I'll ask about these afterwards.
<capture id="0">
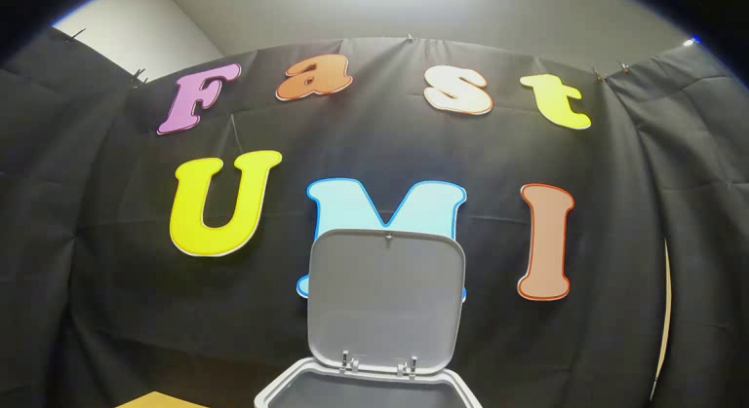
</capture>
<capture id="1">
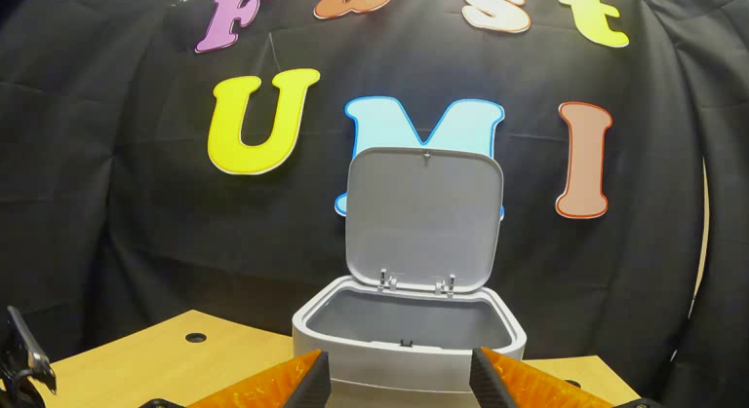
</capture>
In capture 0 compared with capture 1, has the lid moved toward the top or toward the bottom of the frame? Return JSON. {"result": "toward the bottom"}
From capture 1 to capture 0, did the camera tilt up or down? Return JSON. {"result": "up"}
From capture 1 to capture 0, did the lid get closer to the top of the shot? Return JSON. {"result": "no"}
